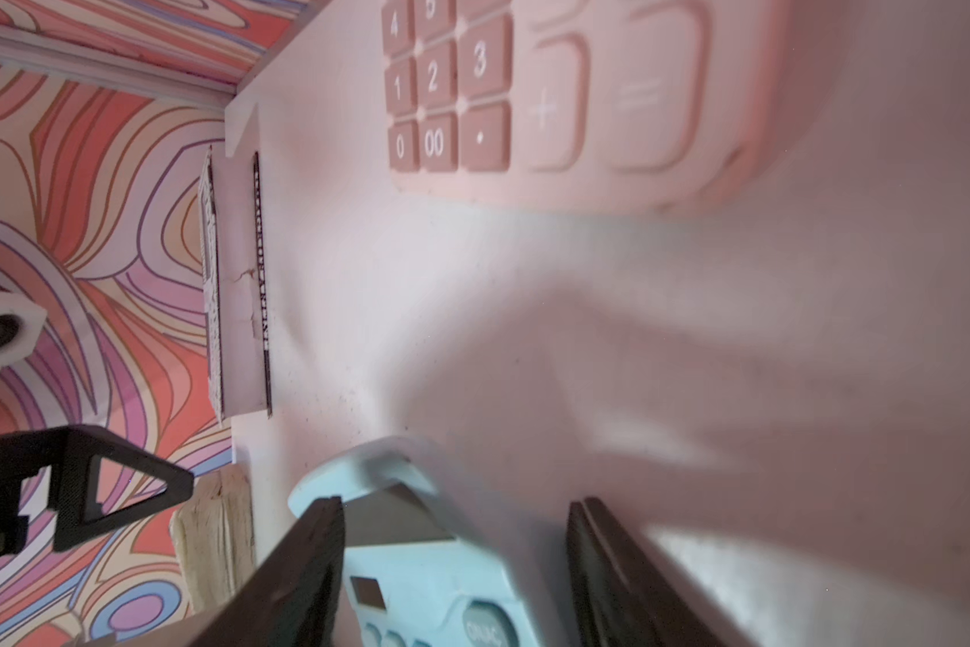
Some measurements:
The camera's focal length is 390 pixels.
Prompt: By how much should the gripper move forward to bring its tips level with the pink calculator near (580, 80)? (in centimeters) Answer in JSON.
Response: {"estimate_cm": 2.7}

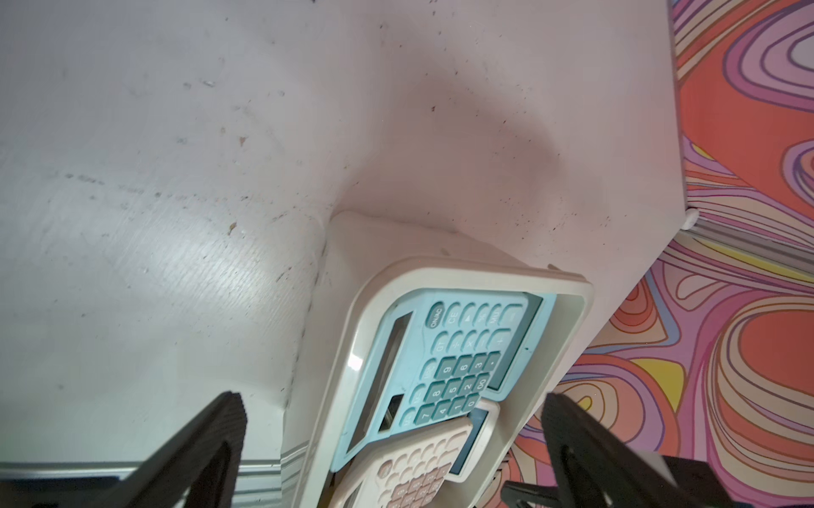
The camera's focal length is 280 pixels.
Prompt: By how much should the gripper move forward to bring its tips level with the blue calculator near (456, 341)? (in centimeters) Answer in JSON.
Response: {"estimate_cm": 8.7}

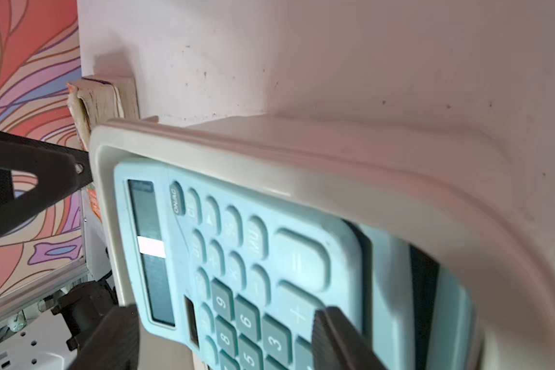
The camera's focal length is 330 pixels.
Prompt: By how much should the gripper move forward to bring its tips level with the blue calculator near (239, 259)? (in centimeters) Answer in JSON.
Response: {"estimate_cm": 5.0}

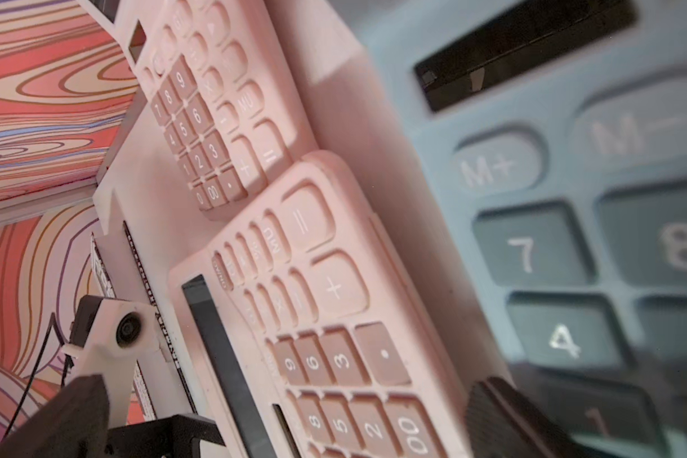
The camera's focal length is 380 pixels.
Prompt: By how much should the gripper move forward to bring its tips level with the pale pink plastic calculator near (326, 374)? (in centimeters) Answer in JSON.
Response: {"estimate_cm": 3.2}

